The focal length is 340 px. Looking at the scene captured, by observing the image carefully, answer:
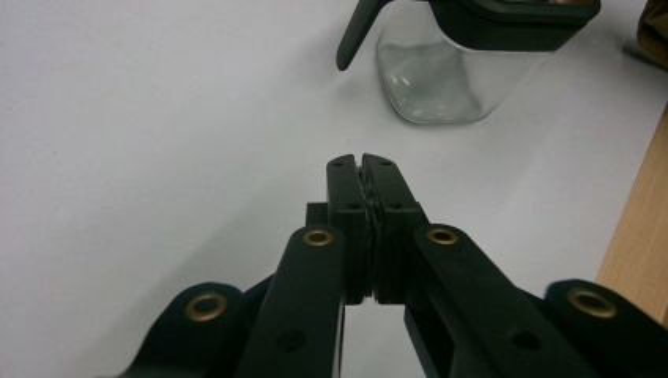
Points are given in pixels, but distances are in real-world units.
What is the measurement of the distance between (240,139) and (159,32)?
87 mm

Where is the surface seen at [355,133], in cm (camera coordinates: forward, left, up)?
(20.5, -1.3, 3.4)

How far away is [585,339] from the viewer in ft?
0.169

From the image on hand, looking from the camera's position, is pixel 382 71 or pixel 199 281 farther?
pixel 382 71

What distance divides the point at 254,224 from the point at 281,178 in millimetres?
29

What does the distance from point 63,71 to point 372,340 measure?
0.210 m

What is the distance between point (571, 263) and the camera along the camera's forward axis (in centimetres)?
20.0

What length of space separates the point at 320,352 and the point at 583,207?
237mm

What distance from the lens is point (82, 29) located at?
0.632 feet

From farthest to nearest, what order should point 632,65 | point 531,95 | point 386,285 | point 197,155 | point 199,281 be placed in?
point 632,65
point 531,95
point 197,155
point 199,281
point 386,285

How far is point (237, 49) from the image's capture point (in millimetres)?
211

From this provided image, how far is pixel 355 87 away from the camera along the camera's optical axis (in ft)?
0.719

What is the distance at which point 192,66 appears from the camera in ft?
0.651

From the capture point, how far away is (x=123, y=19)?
0.660 feet

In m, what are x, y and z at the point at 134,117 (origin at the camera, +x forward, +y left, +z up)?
(0.178, 0.104, 0.038)

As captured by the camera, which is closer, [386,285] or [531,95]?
[386,285]

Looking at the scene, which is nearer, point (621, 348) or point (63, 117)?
point (621, 348)

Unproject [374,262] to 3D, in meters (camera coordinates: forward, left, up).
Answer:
(0.086, -0.010, -0.018)

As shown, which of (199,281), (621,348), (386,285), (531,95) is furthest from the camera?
(531,95)

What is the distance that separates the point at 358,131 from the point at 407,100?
0.141 feet

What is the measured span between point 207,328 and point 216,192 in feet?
0.410

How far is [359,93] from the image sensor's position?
21.8cm

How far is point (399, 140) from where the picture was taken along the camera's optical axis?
210 millimetres
